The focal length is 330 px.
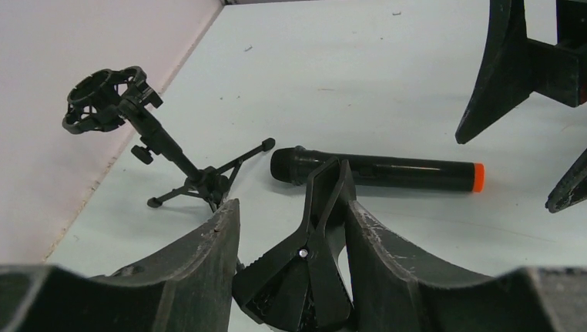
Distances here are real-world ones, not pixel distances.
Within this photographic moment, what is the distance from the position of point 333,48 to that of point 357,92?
0.12 m

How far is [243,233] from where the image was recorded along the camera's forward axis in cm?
41.4

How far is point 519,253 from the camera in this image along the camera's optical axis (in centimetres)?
32.0

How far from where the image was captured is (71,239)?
0.48m

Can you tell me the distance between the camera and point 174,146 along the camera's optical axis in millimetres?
340

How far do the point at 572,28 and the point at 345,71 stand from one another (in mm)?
327

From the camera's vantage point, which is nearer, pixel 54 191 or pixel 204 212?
pixel 204 212

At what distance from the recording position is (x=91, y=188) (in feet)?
1.81

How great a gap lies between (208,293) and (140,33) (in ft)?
2.08

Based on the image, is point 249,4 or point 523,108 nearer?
point 523,108

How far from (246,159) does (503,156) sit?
314 mm

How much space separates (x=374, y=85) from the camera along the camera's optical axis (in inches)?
19.54

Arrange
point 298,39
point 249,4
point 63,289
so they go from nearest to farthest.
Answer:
point 63,289 < point 298,39 < point 249,4

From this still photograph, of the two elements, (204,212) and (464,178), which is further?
(204,212)

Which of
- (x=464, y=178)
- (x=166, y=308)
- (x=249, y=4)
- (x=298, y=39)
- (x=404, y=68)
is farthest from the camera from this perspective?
(x=249, y=4)

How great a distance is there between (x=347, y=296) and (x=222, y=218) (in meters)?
0.05

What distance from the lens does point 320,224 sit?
0.14m

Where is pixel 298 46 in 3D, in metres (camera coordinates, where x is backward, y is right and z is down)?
(-0.596, 0.009, -0.215)

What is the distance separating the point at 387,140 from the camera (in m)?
0.43

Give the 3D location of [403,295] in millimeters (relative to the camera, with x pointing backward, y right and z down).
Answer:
(-67, 22, 26)

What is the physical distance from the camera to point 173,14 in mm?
664

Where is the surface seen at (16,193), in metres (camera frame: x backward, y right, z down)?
(-0.457, -0.379, 0.038)

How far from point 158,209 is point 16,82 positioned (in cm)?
24.7
